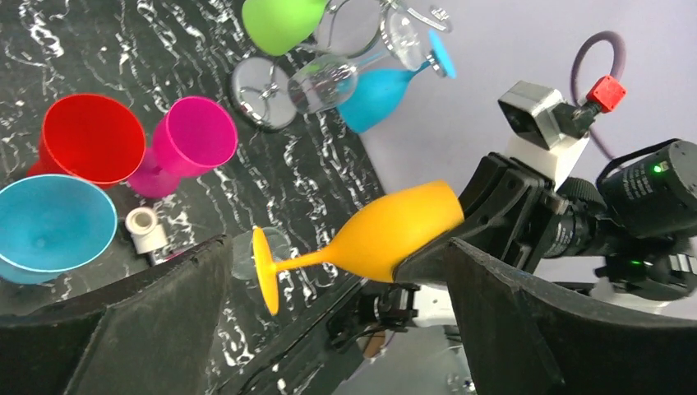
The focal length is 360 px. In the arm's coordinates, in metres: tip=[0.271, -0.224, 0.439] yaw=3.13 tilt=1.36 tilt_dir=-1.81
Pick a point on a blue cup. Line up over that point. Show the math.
Blue cup: at (59, 220)
Where the gripper would land: (89, 308)
Gap right in the picture ≈ -0.062 m
Gap up in the picture ≈ 0.073 m
Picture right, in the arm's axes = (cos(yaw), sin(yaw)) = (cos(3.13), sin(3.13)) = (-1.000, 0.012)
Picture up, in the arm's axes = (-sin(yaw), cos(yaw)) = (-0.012, -1.000)
Move = gap right × picture right + gap up × picture up = -0.062 × (-1.000, 0.012) + 0.073 × (-0.012, -1.000) = (0.061, -0.074) m
Target = tip + move = (0.271, -0.224) + (0.061, -0.074) = (0.332, -0.298) m
Length of the move = √(0.061² + (-0.074)²) = 0.096 m
Lined up before moving (within 0.02 m)? 0.096 ≥ 0.02, so no
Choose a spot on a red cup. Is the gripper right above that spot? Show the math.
Red cup: at (93, 135)
Where the gripper would land: (89, 308)
Gap right in the picture ≈ -0.059 m
Gap up in the picture ≈ 0.161 m
Picture right, in the arm's axes = (cos(yaw), sin(yaw)) = (cos(3.13), sin(3.13)) = (-1.000, 0.012)
Picture up, in the arm's axes = (-sin(yaw), cos(yaw)) = (-0.012, -1.000)
Move = gap right × picture right + gap up × picture up = -0.059 × (-1.000, 0.012) + 0.161 × (-0.012, -1.000) = (0.057, -0.162) m
Target = tip + move = (0.271, -0.224) + (0.057, -0.162) = (0.328, -0.386) m
Length of the move = √(0.057² + (-0.162)²) = 0.172 m
Lined up (within 0.02 m)? 0.172 ≥ 0.02, so no
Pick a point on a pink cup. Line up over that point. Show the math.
Pink cup: at (195, 137)
Where the gripper would land: (89, 308)
Gap right in the picture ≈ 0.044 m
Gap up in the picture ≈ 0.203 m
Picture right, in the arm's axes = (cos(yaw), sin(yaw)) = (cos(3.13), sin(3.13)) = (-1.000, 0.012)
Picture up, in the arm's axes = (-sin(yaw), cos(yaw)) = (-0.012, -1.000)
Move = gap right × picture right + gap up × picture up = 0.044 × (-1.000, 0.012) + 0.203 × (-0.012, -1.000) = (-0.046, -0.202) m
Target = tip + move = (0.271, -0.224) + (-0.046, -0.202) = (0.225, -0.426) m
Length of the move = √((-0.046)² + (-0.202)²) = 0.207 m
Lined up before moving (within 0.02 m)? 0.207 ≥ 0.02, so no
